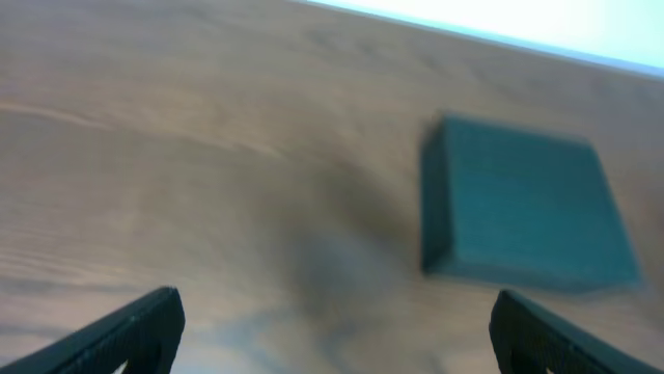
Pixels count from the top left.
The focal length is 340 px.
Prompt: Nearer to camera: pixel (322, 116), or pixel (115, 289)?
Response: Pixel (115, 289).

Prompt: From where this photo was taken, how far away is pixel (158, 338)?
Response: ~8.3 cm.

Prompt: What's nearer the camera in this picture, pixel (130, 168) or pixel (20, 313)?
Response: Pixel (20, 313).

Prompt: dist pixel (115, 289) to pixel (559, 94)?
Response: ~72.3 cm.

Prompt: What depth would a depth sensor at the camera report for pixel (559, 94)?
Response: ~59.4 cm.

